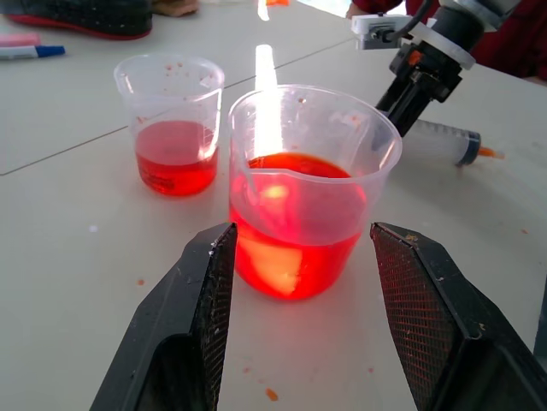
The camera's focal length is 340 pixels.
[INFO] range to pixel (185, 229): 25.3cm
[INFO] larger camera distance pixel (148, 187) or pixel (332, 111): pixel (148, 187)
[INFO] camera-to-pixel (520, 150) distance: 40.8cm
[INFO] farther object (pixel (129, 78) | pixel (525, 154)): pixel (525, 154)
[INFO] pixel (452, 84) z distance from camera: 29.7cm
